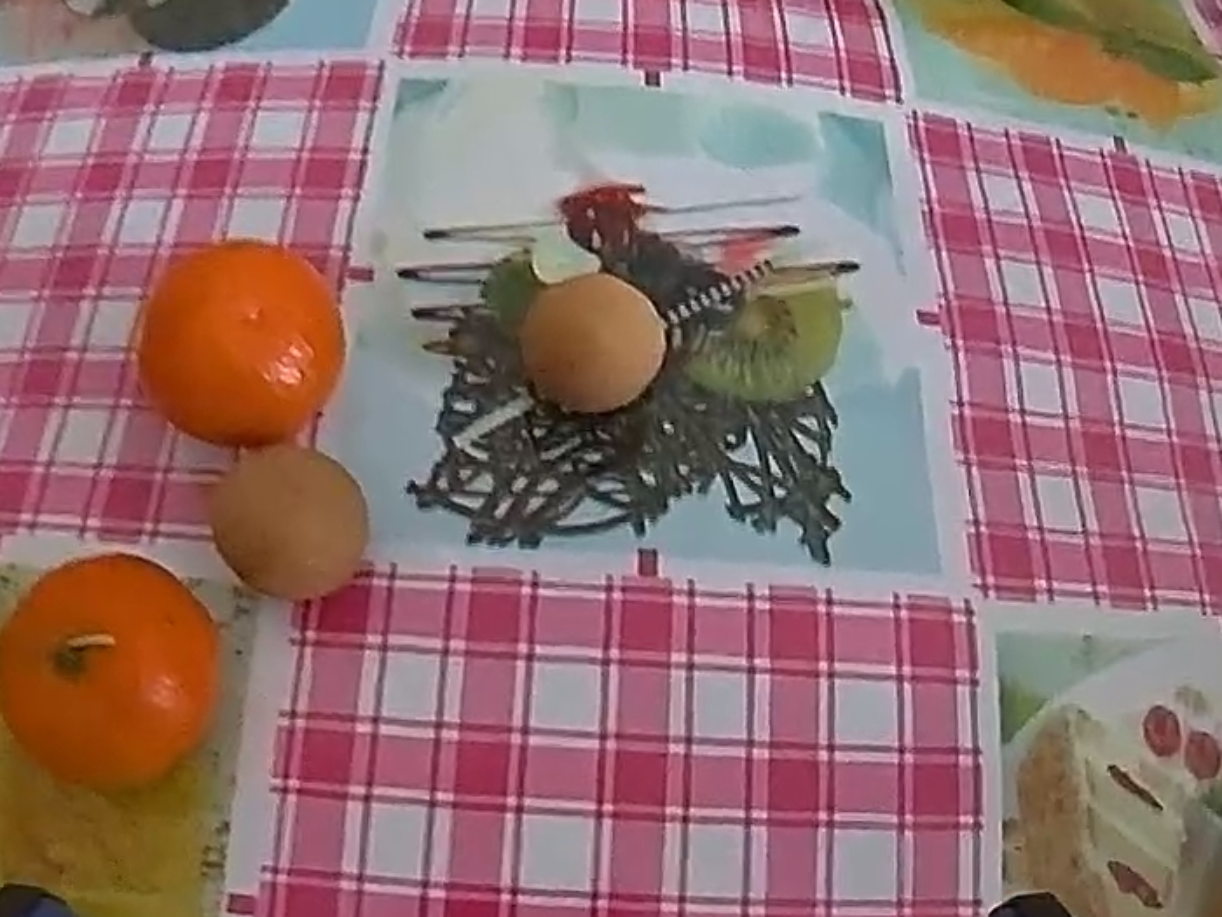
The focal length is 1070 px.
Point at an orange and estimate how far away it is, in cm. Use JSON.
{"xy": [241, 324], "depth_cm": 17.3}
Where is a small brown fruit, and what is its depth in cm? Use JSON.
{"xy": [290, 521], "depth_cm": 17.1}
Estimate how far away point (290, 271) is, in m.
0.179
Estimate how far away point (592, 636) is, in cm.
18.5
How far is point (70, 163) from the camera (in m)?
0.223
